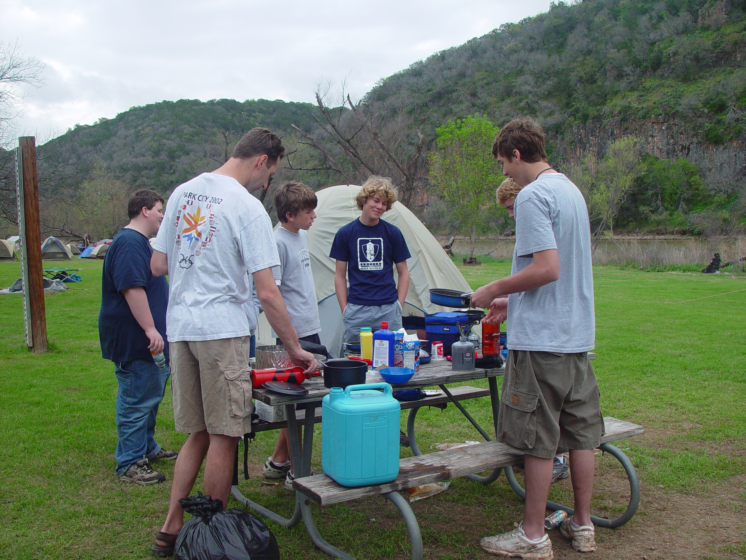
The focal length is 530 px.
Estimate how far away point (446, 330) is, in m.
3.021
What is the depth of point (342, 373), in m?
2.283
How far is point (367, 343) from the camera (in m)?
2.859
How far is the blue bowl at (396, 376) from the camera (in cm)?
243.8
